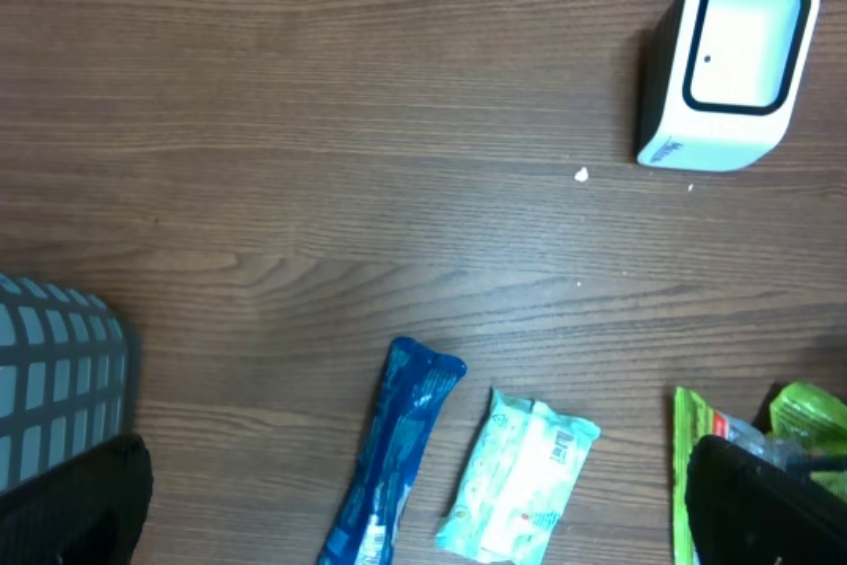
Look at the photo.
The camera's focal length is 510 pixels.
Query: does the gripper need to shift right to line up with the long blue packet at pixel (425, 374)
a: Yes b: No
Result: a
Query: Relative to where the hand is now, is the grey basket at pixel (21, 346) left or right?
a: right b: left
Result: b
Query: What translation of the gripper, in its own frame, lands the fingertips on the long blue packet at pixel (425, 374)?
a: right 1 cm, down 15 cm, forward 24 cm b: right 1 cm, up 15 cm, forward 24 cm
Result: a
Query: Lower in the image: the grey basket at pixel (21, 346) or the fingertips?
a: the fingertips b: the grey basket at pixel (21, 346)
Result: a
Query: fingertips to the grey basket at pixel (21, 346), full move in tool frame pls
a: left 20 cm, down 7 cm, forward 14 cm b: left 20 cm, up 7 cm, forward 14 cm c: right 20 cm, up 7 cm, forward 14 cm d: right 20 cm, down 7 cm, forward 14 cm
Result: a
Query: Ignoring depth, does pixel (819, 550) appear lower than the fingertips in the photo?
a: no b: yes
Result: b
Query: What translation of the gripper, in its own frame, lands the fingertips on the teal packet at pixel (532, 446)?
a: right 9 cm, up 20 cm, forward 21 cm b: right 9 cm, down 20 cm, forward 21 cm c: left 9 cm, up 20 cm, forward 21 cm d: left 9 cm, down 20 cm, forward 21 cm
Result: b
